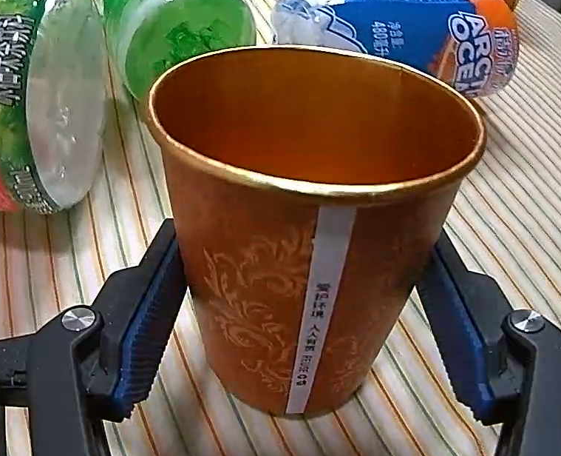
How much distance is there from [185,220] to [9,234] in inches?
4.11

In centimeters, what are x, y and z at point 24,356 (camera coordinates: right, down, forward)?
(-4.9, 2.8, 7.7)

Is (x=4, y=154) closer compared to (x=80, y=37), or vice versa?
(x=4, y=154)

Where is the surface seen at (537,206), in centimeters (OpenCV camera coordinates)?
(12.4, -0.4, 19.7)

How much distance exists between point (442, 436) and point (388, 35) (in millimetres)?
152

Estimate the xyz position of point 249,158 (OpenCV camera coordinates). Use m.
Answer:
(-0.009, -0.019, 0.124)

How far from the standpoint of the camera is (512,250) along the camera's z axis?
18.0cm

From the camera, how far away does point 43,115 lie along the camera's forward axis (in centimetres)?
11.2

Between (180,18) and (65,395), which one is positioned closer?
(65,395)

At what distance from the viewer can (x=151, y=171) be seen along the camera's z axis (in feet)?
0.590

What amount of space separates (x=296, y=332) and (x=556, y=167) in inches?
7.81

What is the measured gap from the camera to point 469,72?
19.9cm

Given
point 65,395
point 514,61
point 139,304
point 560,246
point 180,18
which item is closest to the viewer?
point 65,395

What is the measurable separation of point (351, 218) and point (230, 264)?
0.083 ft

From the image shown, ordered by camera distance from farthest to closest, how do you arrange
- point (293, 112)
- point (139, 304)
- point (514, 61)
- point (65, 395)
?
1. point (514, 61)
2. point (293, 112)
3. point (139, 304)
4. point (65, 395)

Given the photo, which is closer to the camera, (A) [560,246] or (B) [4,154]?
(B) [4,154]

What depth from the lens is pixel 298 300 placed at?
0.086 m

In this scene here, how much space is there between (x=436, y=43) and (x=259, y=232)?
0.496 ft

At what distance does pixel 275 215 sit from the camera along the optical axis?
0.072 meters

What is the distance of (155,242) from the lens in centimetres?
10.8

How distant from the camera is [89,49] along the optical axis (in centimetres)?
14.3

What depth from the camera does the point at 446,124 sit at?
0.335 ft

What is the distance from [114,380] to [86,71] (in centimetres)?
11.2
